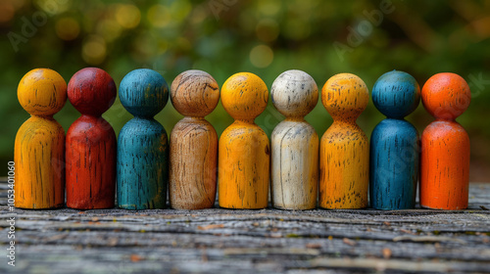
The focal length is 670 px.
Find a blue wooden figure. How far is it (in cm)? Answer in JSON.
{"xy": [142, 143], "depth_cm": 28.3}
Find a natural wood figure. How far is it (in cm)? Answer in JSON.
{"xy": [294, 143], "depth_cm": 28.8}
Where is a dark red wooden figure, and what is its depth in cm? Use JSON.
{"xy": [91, 142], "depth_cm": 28.3}
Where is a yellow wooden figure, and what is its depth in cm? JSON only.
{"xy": [40, 142], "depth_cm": 28.2}
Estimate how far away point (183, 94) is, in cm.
28.5
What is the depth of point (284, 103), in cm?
28.9
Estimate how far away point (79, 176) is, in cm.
28.3
